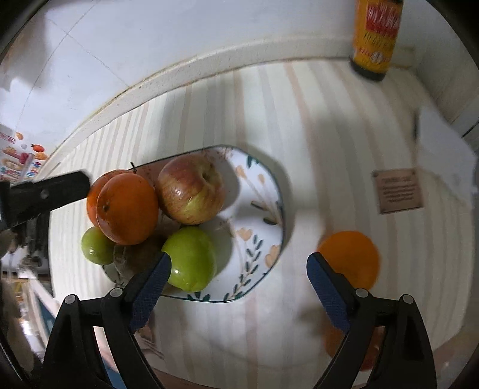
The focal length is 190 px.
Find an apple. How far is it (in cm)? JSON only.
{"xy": [188, 185], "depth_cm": 14.3}
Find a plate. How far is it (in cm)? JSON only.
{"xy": [247, 234], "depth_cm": 18.1}
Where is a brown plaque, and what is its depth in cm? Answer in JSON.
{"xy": [396, 193], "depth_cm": 15.1}
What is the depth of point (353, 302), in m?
0.062
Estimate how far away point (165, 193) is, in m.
0.145
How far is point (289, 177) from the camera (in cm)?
19.0
